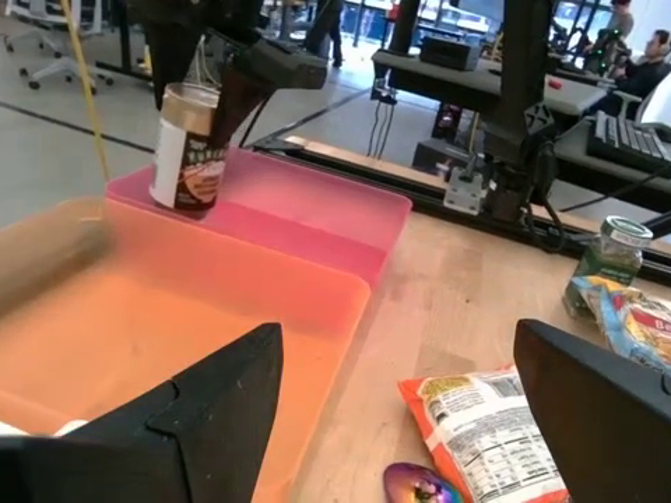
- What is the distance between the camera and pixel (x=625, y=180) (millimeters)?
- ~790 mm.
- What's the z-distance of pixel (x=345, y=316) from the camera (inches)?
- ~14.1 in.
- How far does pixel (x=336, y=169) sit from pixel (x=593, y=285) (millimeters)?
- ~403 mm.
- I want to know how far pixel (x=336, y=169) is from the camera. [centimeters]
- ~69.9 cm.
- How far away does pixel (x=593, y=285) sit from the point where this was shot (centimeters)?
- ~42.2 cm.
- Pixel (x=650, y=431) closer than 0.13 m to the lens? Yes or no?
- Yes.
